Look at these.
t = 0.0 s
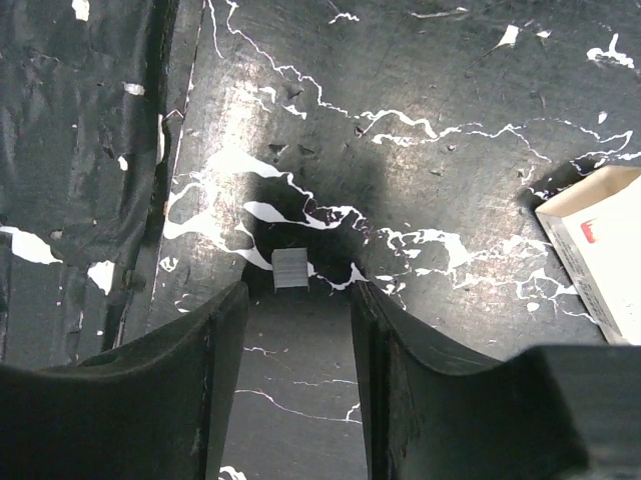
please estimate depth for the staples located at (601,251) ~12.7cm
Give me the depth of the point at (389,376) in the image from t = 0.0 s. ~8.3cm
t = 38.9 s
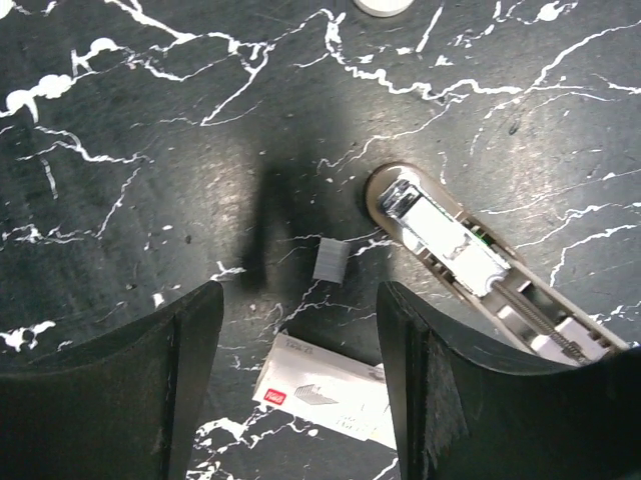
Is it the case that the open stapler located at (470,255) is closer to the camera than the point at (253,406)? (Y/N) Y
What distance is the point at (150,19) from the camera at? ~14.9cm
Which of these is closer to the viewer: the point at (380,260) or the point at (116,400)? the point at (116,400)
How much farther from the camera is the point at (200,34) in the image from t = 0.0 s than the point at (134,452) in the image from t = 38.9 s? 5.1cm
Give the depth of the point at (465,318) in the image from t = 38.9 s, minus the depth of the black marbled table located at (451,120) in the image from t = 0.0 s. 4.3cm
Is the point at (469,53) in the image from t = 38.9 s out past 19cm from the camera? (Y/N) N
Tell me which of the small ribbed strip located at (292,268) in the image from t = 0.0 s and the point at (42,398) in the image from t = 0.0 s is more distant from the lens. the small ribbed strip located at (292,268) in the image from t = 0.0 s
